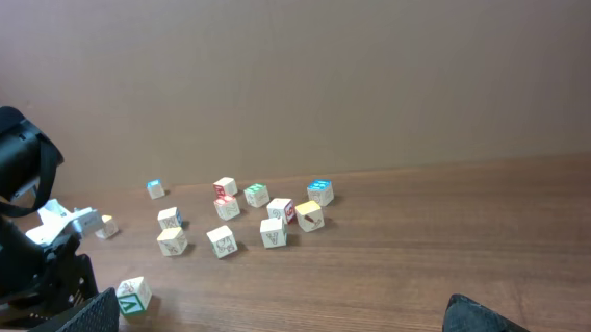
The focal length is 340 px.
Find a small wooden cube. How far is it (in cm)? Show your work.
Position in the image: (309, 211)
Edge pixels: (305, 203), (314, 229)
Span in pixels = sqrt((314 - 305)^2 + (229 - 203)^2) = 28 px
Actual span: about 3.8 cm
Depth = focal length * actual span / span in pixels = 340 * 3.8 / 28 = 46.1 cm
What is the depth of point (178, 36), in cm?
60.5
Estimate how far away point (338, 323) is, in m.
0.319
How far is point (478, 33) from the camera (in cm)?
47.2
